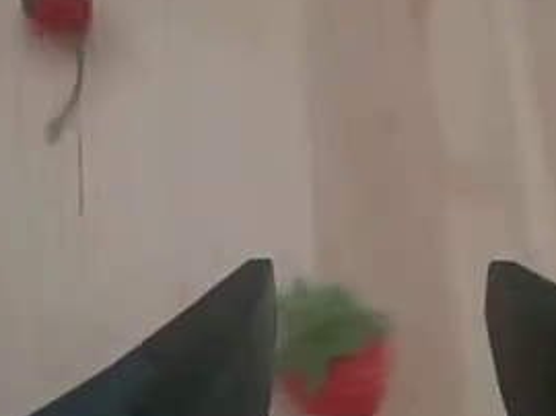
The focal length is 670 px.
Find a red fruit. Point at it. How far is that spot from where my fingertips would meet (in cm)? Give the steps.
Where the fingertips would meet: pixel (370, 303), depth ≈ 10.9 cm
Red fruit: pixel (344, 400), depth ≈ 19.2 cm
Forward = object depth − fingertip depth = 19.2 − 10.9 = 8.3 cm
Right of the fingertips ≈ 0.1 cm
Down from the fingertips ≈ 4.2 cm
Straight-line distance = √(forward² + right² + down²) = √(8.3² + 0.1² + 4.2²) = 9.3 cm
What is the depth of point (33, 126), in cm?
20.4
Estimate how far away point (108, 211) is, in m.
0.203
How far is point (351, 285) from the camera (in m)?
0.218
